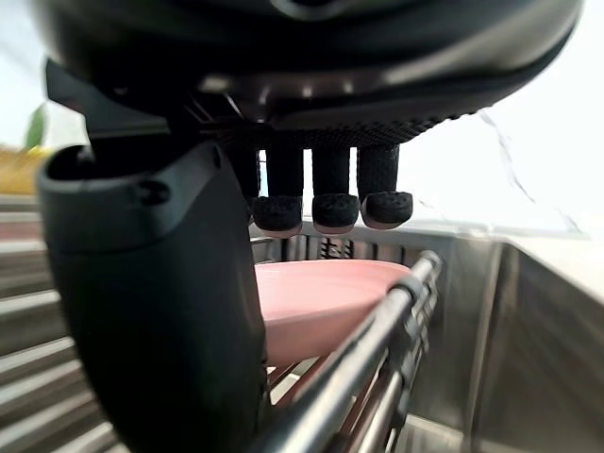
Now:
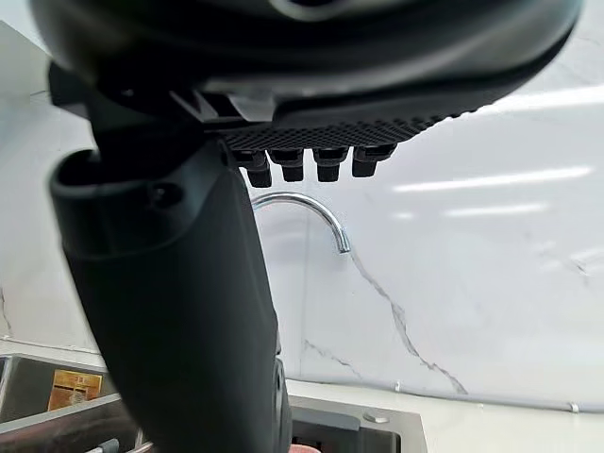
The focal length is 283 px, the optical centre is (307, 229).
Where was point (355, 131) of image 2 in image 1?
on the gripper
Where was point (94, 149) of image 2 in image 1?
on the gripper
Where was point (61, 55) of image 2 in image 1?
on the gripper
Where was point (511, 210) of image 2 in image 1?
out of view
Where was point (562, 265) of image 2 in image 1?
out of view
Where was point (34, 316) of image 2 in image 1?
hidden
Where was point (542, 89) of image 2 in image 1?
out of view
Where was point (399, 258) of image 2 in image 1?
hidden
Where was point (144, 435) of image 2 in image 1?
on the gripper
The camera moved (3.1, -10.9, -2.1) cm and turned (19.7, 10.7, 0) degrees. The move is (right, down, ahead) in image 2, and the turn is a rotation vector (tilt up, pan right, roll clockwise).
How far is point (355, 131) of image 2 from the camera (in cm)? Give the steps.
Match in image 1: it moves with the camera, so can't triangulate
Estimated depth ≈ 7.1 cm
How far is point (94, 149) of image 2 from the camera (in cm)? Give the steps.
Match in image 1: it moves with the camera, so can't triangulate
Estimated depth ≈ 5.2 cm
